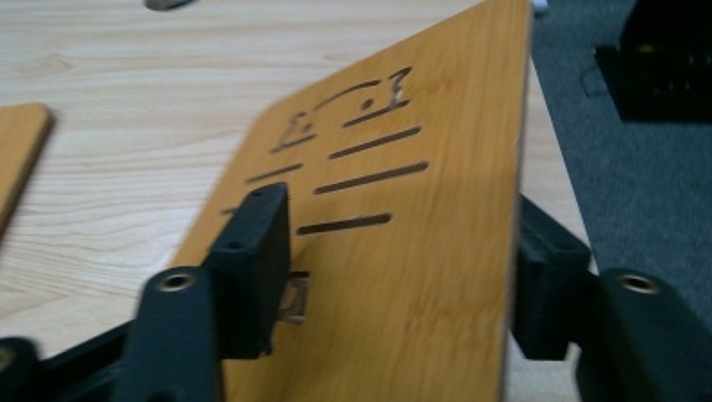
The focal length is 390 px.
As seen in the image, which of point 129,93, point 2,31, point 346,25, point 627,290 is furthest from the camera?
point 2,31

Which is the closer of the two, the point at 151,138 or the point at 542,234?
the point at 542,234

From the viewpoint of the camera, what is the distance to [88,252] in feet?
0.556

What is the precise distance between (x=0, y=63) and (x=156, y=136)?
0.158 metres

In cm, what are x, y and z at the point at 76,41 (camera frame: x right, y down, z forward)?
(-20.0, -11.4, 27.1)

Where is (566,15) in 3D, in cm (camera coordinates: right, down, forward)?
(73.3, -65.0, 136.0)

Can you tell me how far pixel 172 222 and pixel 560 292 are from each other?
16.1cm

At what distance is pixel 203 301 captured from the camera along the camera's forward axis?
0.207 feet

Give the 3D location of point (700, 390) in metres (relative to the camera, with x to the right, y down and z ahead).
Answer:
(0.042, 0.023, 0.048)

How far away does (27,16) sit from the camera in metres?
0.297

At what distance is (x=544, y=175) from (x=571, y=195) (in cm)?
1.4

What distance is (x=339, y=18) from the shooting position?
0.865 ft

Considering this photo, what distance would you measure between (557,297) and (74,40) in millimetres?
340

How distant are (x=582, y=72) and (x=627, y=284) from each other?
135.3 centimetres

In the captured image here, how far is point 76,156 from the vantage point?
205 millimetres

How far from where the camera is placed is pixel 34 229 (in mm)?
178

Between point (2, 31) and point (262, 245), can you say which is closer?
point (262, 245)

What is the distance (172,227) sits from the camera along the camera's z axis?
0.174 m

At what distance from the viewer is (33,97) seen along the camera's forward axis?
238mm

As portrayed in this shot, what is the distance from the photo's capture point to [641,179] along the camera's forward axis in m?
0.955

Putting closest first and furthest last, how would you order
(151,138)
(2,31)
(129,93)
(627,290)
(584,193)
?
(627,290), (151,138), (129,93), (2,31), (584,193)

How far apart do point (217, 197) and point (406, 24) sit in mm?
169

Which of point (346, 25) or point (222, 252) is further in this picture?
point (346, 25)
